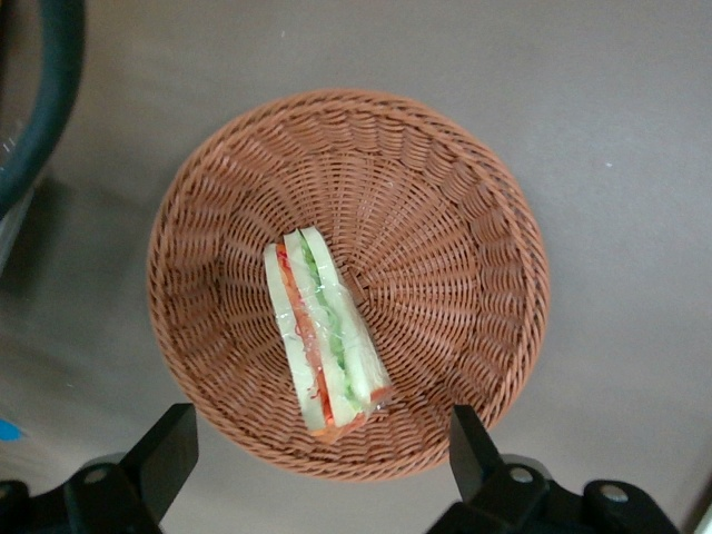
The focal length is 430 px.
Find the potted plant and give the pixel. I don't see any potted plant in this image.
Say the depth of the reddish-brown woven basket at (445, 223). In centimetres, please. Maybe 33cm.
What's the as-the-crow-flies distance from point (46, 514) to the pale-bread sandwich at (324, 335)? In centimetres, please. About 18cm.
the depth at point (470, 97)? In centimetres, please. Roughly 32cm from the viewpoint.
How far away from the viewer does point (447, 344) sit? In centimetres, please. Approximately 35cm.
